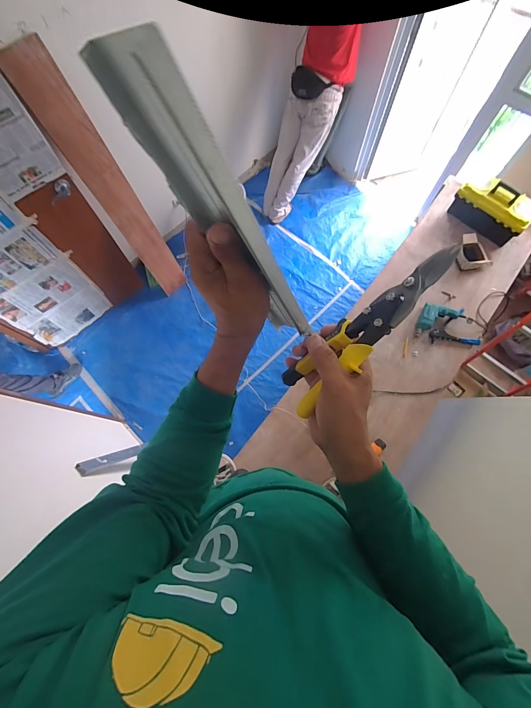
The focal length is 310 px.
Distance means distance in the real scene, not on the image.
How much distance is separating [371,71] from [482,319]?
5.656 feet

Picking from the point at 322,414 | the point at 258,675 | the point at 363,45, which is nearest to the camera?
the point at 258,675

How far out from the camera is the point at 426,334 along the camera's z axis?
1575 millimetres

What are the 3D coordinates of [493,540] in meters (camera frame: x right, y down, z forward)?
(1.018, 0.829, 1.365)

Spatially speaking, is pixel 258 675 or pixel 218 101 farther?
pixel 218 101

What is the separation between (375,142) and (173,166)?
108.99 inches

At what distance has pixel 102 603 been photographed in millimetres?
222

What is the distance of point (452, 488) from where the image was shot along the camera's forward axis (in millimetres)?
1578

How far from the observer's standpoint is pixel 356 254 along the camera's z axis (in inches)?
98.64

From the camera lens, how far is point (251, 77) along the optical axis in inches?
79.78

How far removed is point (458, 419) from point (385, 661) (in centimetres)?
169.9

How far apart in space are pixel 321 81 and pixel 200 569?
246.4 centimetres

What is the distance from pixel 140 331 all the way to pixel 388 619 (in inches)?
94.40

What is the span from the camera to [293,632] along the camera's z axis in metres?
0.228

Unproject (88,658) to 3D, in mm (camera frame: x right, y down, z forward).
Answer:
(-102, 176, 177)

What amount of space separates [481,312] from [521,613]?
1.307m

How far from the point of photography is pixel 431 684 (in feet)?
0.685

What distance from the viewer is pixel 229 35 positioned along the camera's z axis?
1815 mm

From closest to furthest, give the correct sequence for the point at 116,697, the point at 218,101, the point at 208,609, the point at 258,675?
1. the point at 116,697
2. the point at 258,675
3. the point at 208,609
4. the point at 218,101

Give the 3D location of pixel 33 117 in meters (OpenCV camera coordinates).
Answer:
(-0.930, -0.946, 1.228)

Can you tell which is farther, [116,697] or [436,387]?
[436,387]

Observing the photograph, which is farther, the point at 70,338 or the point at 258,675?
the point at 70,338

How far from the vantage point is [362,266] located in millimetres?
2498
